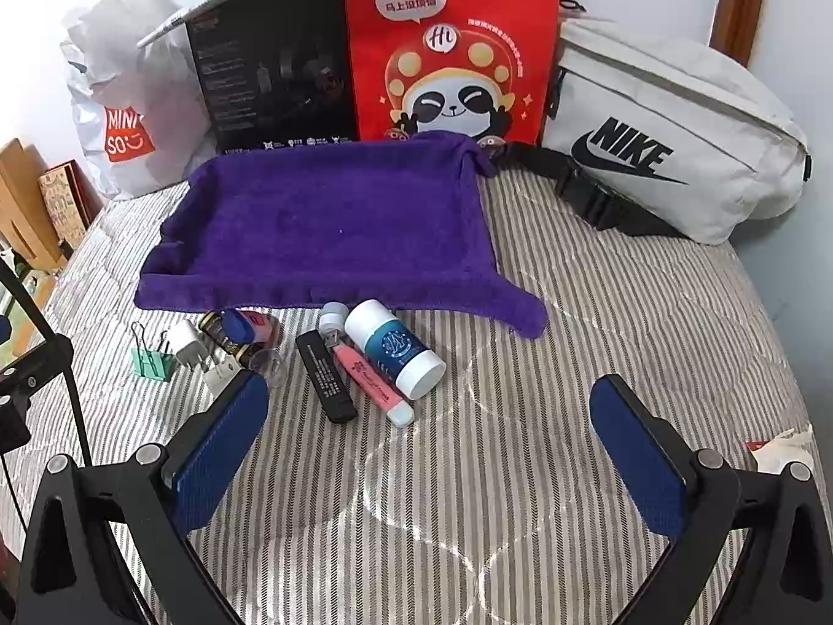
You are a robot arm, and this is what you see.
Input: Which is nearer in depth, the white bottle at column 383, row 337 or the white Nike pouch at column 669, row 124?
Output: the white bottle
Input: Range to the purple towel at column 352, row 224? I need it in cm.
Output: 37.6 centimetres
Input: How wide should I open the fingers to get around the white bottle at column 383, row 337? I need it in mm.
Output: 34 millimetres
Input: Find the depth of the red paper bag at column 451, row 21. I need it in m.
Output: 0.344 metres
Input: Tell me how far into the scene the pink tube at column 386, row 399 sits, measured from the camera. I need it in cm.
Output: 24.9 centimetres
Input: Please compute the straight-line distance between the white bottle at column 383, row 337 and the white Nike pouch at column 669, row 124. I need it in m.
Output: 0.349 metres
